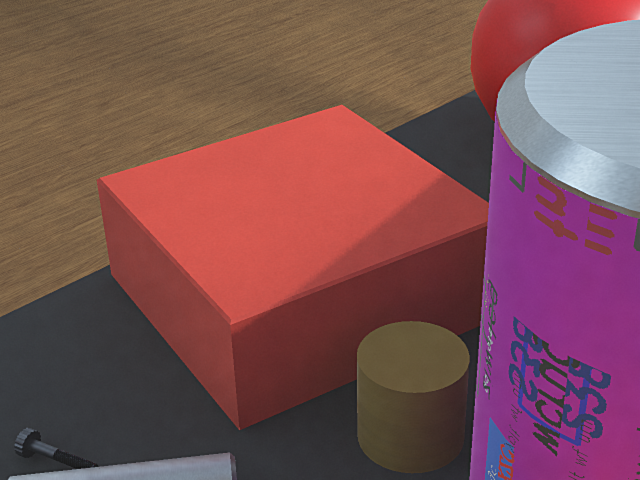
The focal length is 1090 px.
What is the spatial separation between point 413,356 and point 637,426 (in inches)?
4.17

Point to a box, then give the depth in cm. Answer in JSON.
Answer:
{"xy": [292, 254], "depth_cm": 28.4}

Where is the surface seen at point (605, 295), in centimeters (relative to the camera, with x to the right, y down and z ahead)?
(4.0, 0.8, 15.2)

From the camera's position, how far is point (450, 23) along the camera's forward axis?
2.56 meters

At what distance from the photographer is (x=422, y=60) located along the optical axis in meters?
2.38

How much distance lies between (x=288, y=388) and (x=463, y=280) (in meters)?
0.06

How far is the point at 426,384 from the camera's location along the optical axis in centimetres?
25.4

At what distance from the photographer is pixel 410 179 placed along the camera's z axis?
315 millimetres

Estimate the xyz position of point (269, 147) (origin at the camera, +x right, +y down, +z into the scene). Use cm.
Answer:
(-1.5, -2.8, 33.3)

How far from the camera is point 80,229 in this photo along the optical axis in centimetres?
184.0

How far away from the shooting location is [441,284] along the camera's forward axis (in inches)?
11.63

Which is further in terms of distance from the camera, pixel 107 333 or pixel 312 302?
pixel 107 333

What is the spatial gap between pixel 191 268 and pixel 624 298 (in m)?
0.15

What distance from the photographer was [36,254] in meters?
1.78

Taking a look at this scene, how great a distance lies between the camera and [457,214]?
0.978 feet

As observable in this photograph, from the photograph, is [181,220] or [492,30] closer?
[181,220]

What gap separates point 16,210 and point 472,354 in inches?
66.71
